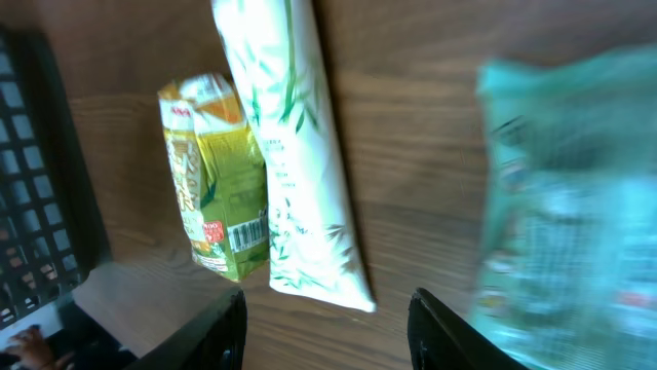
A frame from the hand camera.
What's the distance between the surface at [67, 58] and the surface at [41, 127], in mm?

Approximately 92 millimetres.

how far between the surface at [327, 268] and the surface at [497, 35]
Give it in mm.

My estimate is 143 millimetres.

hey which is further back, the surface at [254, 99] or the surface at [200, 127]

The more distant is the surface at [200, 127].

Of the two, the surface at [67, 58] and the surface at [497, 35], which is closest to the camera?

Closer: the surface at [497, 35]

